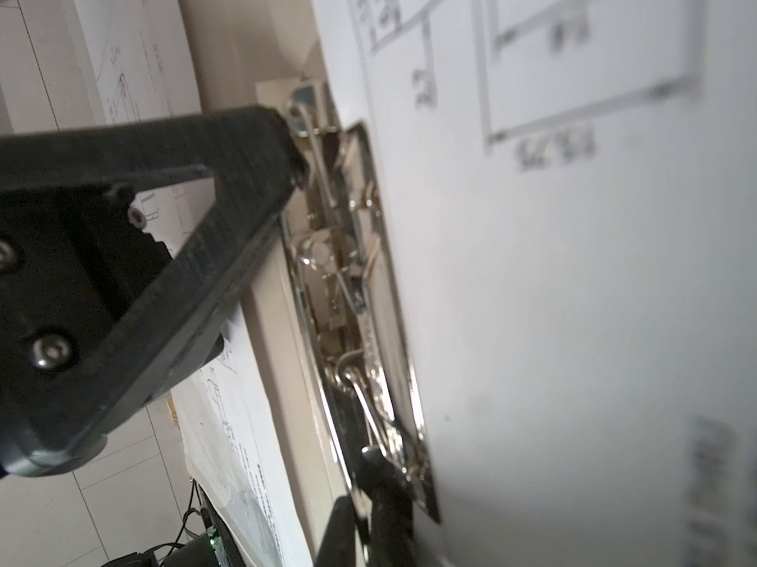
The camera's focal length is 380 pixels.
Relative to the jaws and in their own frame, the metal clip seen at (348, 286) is 0 cm left, 5 cm up and 1 cm forward.
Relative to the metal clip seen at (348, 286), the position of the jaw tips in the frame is lower.
